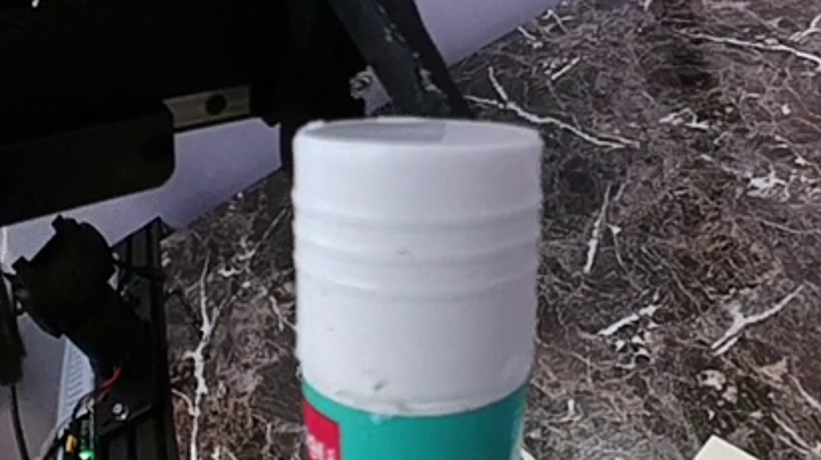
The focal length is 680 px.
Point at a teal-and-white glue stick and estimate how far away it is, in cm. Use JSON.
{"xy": [415, 210], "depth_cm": 5.5}
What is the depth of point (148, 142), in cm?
14.9
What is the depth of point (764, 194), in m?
0.425
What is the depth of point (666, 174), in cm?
48.1
